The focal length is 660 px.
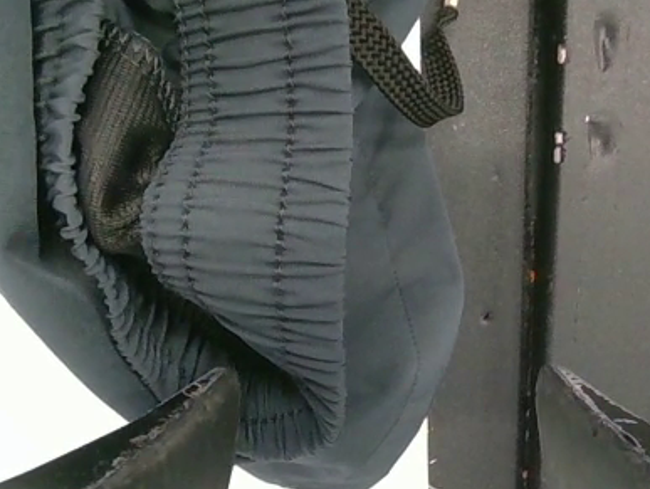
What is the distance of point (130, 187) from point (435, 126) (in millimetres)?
104

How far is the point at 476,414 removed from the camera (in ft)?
0.767

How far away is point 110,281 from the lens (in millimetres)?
153

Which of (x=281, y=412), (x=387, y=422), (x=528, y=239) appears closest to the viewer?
(x=281, y=412)

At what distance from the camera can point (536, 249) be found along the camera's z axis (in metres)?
0.218

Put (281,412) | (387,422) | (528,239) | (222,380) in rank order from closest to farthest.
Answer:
(222,380) < (281,412) < (387,422) < (528,239)

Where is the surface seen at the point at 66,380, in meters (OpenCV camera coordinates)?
(-0.091, 0.048, 0.238)

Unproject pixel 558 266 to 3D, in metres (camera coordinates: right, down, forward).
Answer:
(0.077, 0.007, 0.210)

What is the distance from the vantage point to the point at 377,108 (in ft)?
0.637

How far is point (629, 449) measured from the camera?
8.9 centimetres

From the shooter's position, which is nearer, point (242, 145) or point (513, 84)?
point (242, 145)

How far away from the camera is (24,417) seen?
243mm

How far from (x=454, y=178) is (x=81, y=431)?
160 mm

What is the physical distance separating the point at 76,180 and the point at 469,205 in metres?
0.123

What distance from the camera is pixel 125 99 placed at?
5.83 inches

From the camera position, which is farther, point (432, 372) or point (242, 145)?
point (432, 372)

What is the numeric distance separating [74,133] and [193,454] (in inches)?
2.93

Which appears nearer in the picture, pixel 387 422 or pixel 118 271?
pixel 118 271

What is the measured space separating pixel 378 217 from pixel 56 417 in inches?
5.50

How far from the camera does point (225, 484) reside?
140mm

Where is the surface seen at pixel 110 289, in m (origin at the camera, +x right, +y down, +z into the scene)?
(-0.048, 0.011, 0.153)

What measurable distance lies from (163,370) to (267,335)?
0.033 metres

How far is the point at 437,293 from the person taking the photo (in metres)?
0.199
